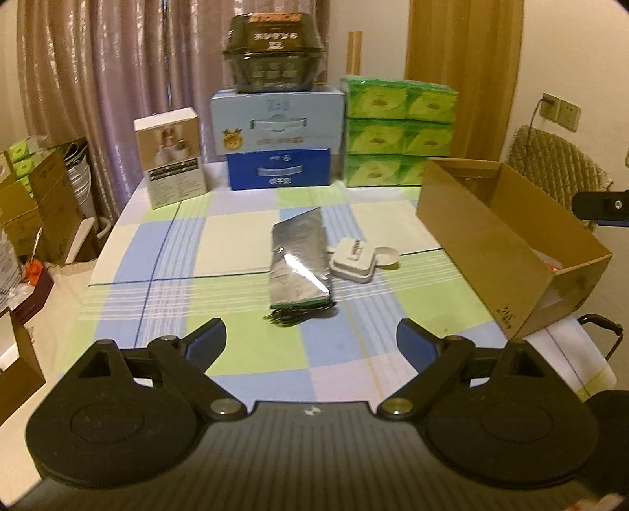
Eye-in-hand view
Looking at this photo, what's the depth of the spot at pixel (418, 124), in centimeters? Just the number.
57.6

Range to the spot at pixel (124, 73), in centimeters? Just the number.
106.0

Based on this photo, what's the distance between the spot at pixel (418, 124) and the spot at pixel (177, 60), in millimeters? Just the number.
1223

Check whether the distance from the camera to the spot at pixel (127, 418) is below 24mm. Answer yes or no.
no

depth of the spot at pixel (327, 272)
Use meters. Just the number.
0.387

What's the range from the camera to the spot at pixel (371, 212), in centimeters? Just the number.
57.3

